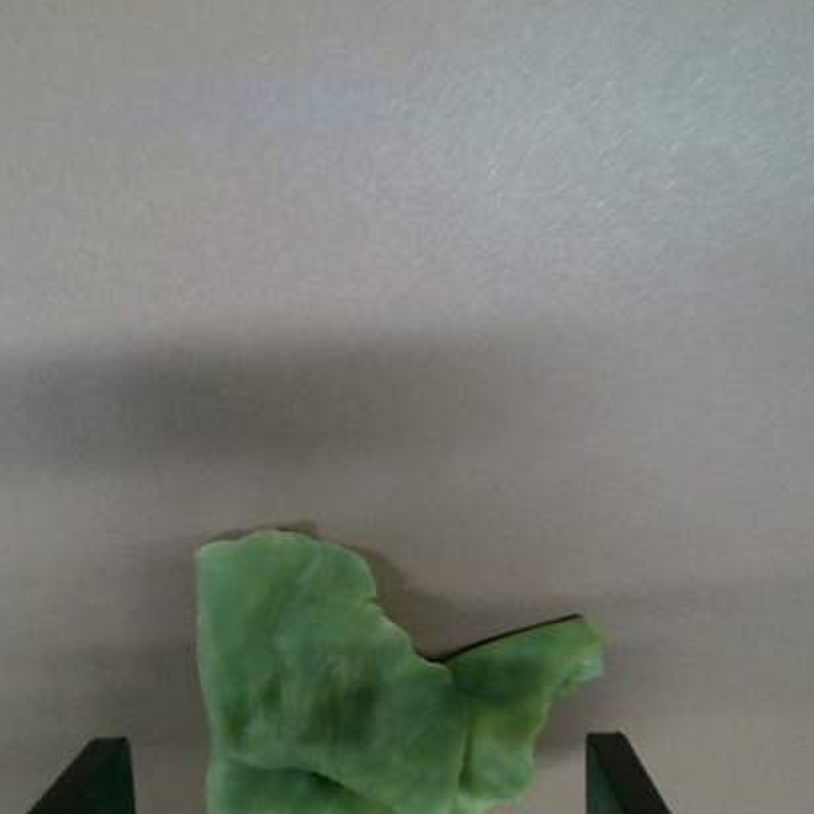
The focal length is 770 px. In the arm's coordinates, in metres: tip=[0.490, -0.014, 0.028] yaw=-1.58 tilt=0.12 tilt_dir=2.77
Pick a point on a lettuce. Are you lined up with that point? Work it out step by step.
Lettuce: pixel (349, 753)
Where the gripper would land: (373, 678)
Offset right in the picture ~ -0.007 m
Offset up in the picture ~ -0.018 m
Picture right, in the arm's axes = (cos(yaw), sin(yaw)) = (cos(-1.58), sin(-1.58)) = (-0.009, -1.000)
Picture up, in the arm's axes = (-sin(yaw), cos(yaw)) = (1.000, -0.009)
Move = offset right * picture right + offset up * picture up = -0.007 * (-0.009, -1.000) + (-0.018) * (1.000, -0.009) = (-0.018, 0.007) m
Target = tip + move = (0.490, -0.014) + (-0.018, 0.007) = (0.472, -0.007) m
Distance to move = sqrt((-0.018)**2 + 0.007**2) = 0.019 m
Lined up (within 0.02 m)? 0.019 < 0.02, so yes
